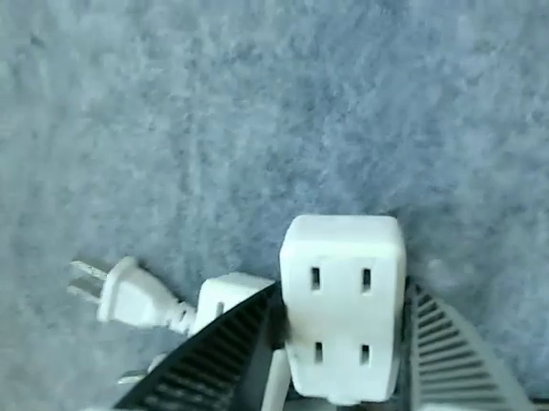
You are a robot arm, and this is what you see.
Question: What's the actual width across the white corded block at (342, 262)?
Answer: 3.0cm

Question: What's the end-to-end length of the white corded block at (342, 262)?
Answer: 5.5cm

Question: Which is at less depth: the white two-prong plug at (128, 296) or the white corded block at (342, 262)?
Answer: The white corded block

